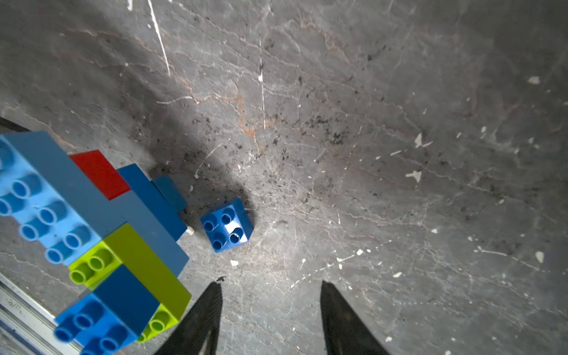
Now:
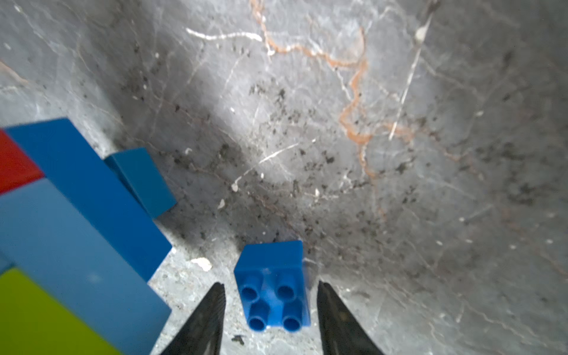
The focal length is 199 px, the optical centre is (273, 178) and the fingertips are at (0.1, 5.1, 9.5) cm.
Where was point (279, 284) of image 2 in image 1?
[222, 215]
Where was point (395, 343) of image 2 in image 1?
[312, 250]
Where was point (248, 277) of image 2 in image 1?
[207, 217]
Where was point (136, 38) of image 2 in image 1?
[133, 111]
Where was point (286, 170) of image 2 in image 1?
[220, 158]
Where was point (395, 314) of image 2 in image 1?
[304, 229]
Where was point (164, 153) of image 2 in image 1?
[155, 167]
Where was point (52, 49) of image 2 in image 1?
[91, 127]
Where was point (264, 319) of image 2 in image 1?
[222, 242]
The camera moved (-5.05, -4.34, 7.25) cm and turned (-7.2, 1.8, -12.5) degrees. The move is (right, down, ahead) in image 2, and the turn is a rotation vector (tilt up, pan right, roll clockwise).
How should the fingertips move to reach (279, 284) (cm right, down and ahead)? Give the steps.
Same point in image 1: (222, 215)
Lens distortion: small
Without the rotation = (222, 215) rotated by (7.2, -1.8, 12.5) degrees = (212, 178)
Shift in y = 178 - 284 = -106 px
Pixels from centre = 178 - 178 = 0 px
Depth = (focal length * move down - pixels from centre * move ahead) / shift = (199 * (-4.34) - 0 * 7.25) / (-106) = (-863.66 - 0) / (-106) = -863.66 / (-106) = 8.1 cm
Right of the camera: about 0.2 cm
Down from the camera: about 4.0 cm
Offset = (right, down, depth) - fingertips = (0.2, 4.0, 8.1) - (0.1, 5.1, 9.5) = (0.1, -1.1, -1.4) cm
Is that point where the fingertips would close? maybe
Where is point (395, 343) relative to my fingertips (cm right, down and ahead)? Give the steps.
Same point in image 1: (312, 250)
Lens distortion: small
Without the rotation = (312, 250) rotated by (7.2, -1.8, 12.5) degrees = (291, 228)
Shift in y = 228 - 343 = -115 px
Pixels from centre = 228 - 178 = 50 px
Depth = (focal length * move down - pixels from centre * move ahead) / shift = (199 * (-4.34) - 50 * 7.25) / (-115) = (-863.66 - 362.5) / (-115) = -1226.16 / (-115) = 10.7 cm
Right of the camera: about 6.6 cm
Down from the camera: about 8.3 cm
Offset = (right, down, depth) - fingertips = (6.6, 8.3, 10.7) - (0.1, 5.1, 9.5) = (6.5, 3.2, 1.2) cm
Is that point where the fingertips would close? no
